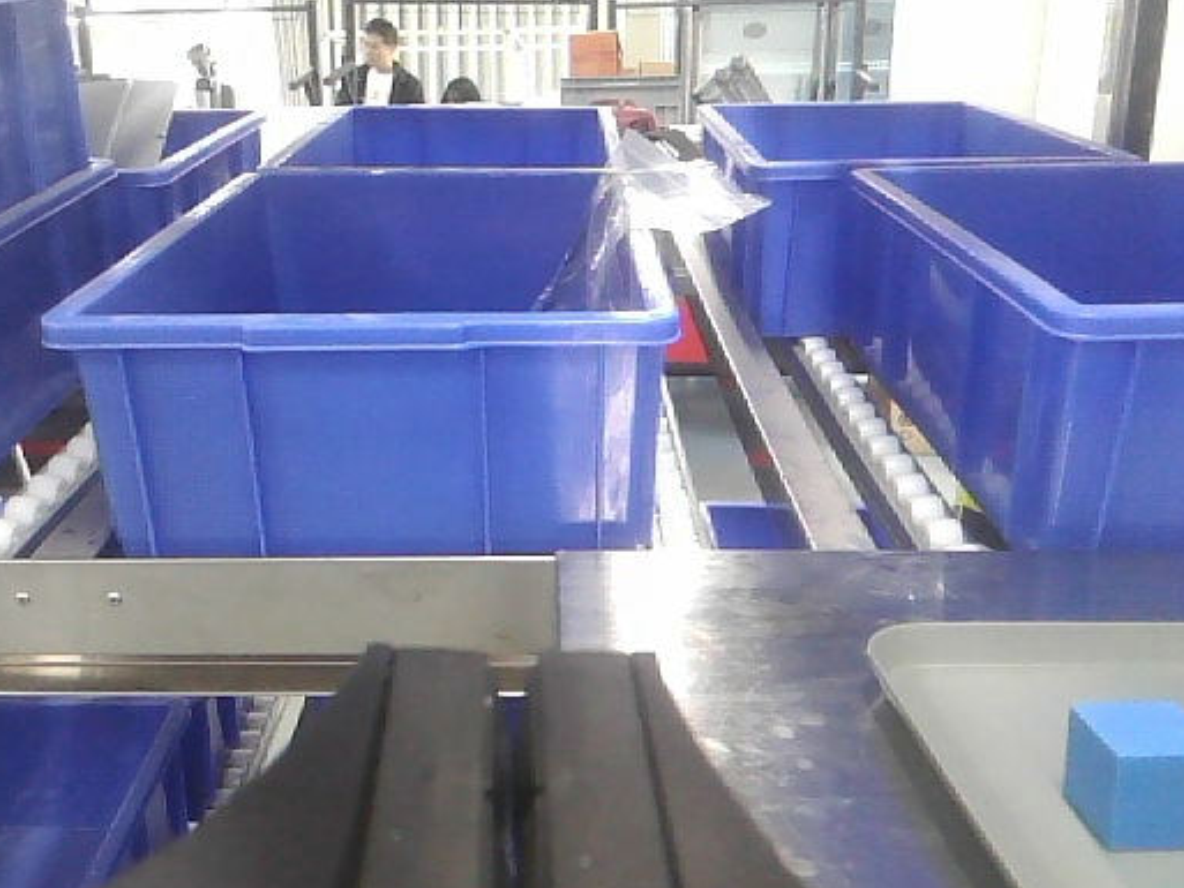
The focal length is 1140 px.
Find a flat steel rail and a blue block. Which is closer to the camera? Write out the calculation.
Flat steel rail: pixel (162, 610), depth: about 69.4 cm
Blue block: pixel (1145, 773), depth: about 36.2 cm
Compare the depths: 36.2 < 69.4
Closer to the camera: blue block
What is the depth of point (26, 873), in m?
1.258
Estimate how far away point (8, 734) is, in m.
1.274
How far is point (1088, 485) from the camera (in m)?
0.643
